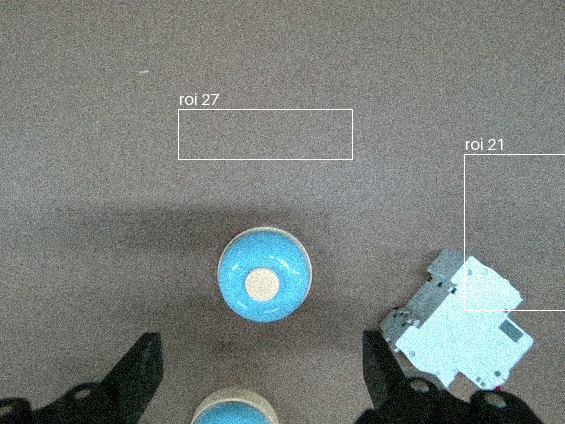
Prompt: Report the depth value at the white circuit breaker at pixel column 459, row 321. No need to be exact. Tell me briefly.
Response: About 8 in.

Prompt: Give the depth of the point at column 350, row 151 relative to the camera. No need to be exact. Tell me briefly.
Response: Roughly 9 in.

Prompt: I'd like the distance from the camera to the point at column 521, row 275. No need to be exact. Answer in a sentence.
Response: It's about 9 in away.

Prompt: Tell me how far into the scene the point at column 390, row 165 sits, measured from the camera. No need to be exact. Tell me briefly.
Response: Somewhere near 9 in.

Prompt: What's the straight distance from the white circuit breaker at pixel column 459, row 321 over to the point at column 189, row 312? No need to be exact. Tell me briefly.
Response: Straight line: 7 in.

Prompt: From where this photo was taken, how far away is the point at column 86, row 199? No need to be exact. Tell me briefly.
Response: Somewhere near 9 in.

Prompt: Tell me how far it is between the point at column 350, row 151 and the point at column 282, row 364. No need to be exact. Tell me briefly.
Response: ~6 in

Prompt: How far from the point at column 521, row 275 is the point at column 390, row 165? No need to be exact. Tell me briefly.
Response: About 5 in, straight-line.

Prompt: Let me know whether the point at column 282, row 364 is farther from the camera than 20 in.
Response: No

